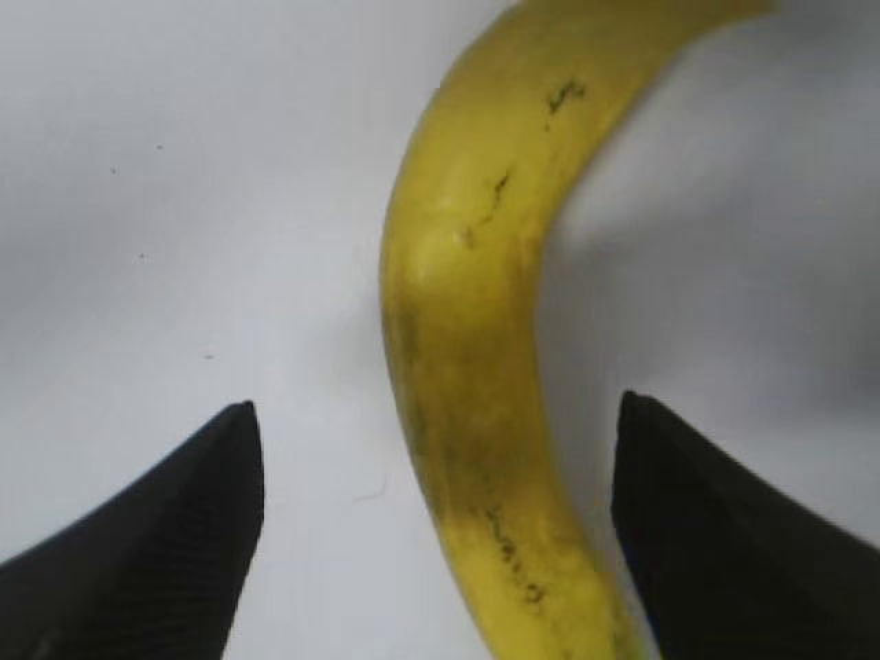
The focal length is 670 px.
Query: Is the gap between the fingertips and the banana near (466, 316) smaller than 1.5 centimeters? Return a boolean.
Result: False
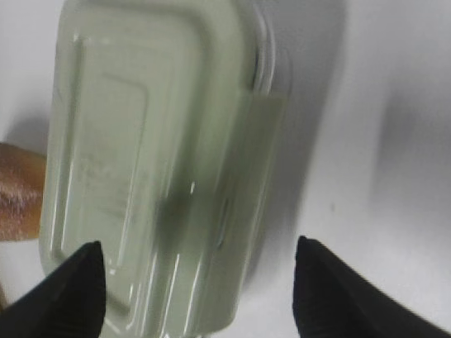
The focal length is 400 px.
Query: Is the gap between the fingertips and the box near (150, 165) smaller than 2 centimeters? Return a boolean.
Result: False
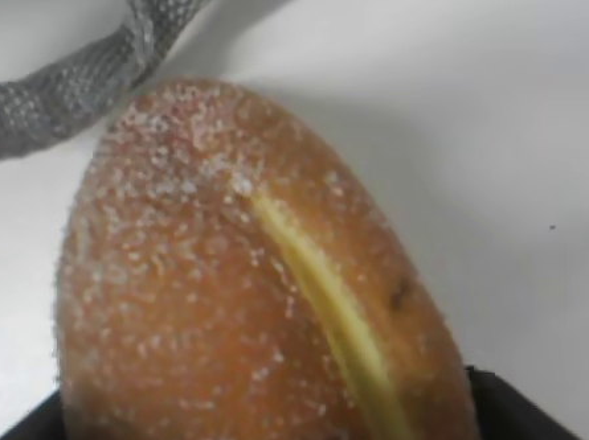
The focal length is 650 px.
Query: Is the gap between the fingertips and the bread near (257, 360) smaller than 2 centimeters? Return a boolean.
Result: False
